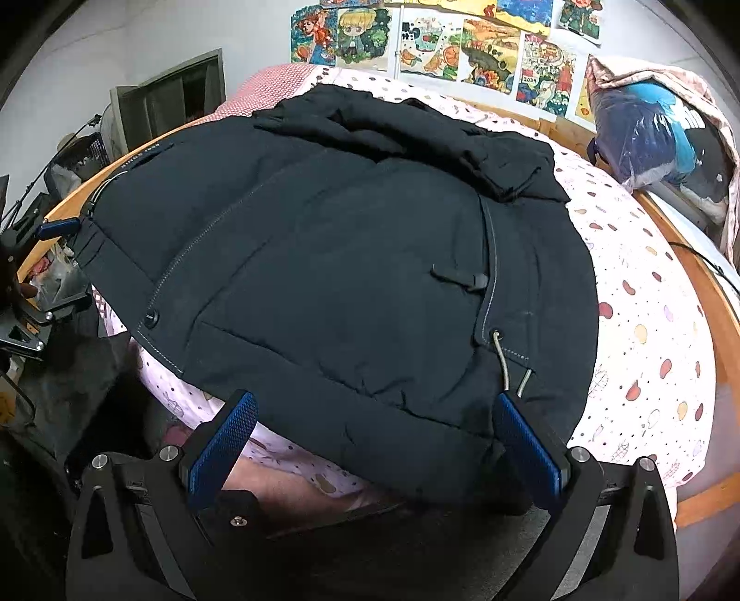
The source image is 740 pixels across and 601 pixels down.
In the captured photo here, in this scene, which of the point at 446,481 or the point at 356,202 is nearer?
the point at 446,481

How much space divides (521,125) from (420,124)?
628 mm

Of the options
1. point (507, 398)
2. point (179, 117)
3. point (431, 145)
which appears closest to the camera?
point (507, 398)

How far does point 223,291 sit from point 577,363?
222mm

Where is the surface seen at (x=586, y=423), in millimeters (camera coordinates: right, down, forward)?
(144, 74, 143)

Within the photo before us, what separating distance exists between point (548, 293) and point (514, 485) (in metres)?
0.130

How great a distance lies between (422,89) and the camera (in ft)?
1.978

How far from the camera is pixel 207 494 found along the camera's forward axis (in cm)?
6.2

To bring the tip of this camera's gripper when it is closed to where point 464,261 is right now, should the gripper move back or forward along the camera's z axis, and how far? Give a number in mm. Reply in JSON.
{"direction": "forward", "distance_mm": 55}

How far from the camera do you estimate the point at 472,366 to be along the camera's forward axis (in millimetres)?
144

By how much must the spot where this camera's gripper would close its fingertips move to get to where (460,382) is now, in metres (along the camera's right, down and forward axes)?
(0.044, -0.001, 0.010)

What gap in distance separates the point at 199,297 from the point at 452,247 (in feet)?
0.543

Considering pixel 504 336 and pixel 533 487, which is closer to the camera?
pixel 533 487

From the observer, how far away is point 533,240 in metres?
0.201

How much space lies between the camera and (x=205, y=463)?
2.56 inches

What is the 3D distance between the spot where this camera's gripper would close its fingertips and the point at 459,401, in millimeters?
42

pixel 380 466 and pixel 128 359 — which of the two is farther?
pixel 128 359

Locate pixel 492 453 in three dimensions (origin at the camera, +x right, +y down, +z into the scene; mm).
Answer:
(56, 66, 115)

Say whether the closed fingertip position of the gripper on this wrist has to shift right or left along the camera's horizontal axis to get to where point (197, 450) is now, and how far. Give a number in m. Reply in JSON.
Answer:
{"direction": "left", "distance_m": 0.054}

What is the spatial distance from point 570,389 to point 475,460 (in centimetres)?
8.0

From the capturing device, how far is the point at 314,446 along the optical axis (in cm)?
12.3

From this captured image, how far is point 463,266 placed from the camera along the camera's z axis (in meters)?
0.182

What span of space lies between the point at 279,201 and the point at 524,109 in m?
1.334

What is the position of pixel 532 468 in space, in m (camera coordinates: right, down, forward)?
(0.052, 0.050, 0.072)

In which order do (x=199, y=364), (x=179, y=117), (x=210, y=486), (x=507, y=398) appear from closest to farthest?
(x=210, y=486) → (x=507, y=398) → (x=199, y=364) → (x=179, y=117)

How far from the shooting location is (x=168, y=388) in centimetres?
16.4

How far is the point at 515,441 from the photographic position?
8.8 centimetres
